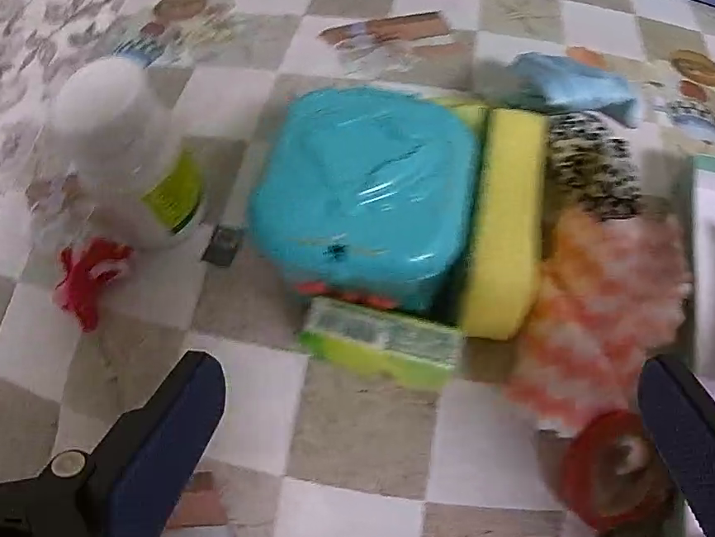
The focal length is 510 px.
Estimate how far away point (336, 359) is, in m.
0.214
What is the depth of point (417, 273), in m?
0.178
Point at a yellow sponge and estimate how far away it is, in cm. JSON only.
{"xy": [501, 286], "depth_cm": 18.7}
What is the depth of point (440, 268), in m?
0.181
